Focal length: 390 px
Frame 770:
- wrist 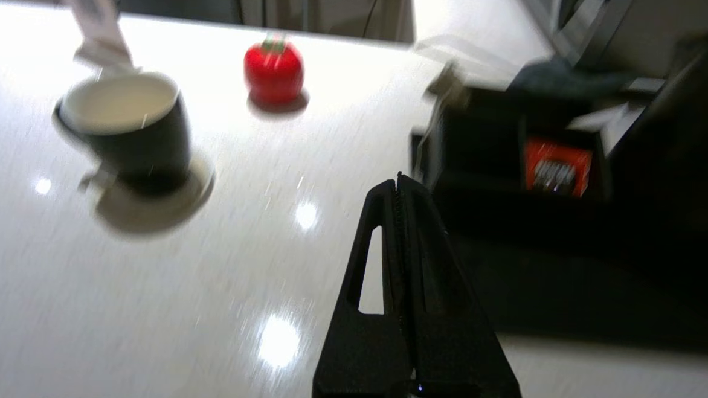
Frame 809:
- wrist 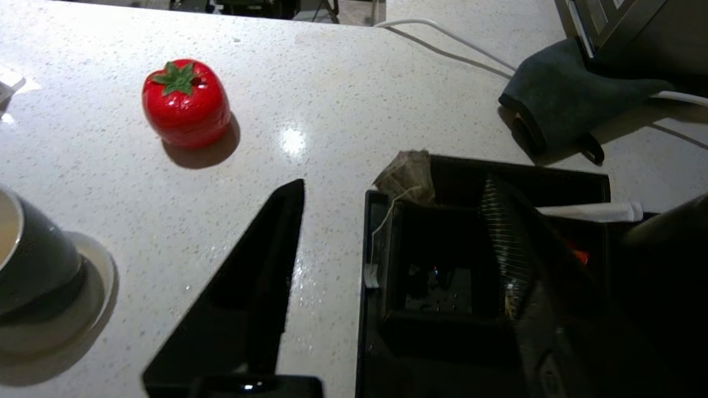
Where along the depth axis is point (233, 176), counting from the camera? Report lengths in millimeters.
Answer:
Maybe 379 mm.
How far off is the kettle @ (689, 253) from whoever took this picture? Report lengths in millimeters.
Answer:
Maybe 232 mm.
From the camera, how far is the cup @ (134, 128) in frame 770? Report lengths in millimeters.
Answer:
Roughly 315 mm from the viewpoint.
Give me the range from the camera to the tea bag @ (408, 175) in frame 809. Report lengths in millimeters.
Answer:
It's roughly 259 mm from the lens.
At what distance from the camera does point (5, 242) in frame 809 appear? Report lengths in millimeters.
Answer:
Approximately 264 mm.
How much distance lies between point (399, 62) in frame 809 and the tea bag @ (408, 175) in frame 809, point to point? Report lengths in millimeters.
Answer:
Best guess: 243 mm.
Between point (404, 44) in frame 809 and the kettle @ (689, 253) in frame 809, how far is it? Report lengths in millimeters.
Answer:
Straight line: 355 mm.
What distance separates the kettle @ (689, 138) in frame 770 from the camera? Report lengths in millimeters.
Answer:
It's about 301 mm away.
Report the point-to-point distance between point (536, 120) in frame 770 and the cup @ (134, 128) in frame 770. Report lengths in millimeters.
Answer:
roughly 370 mm
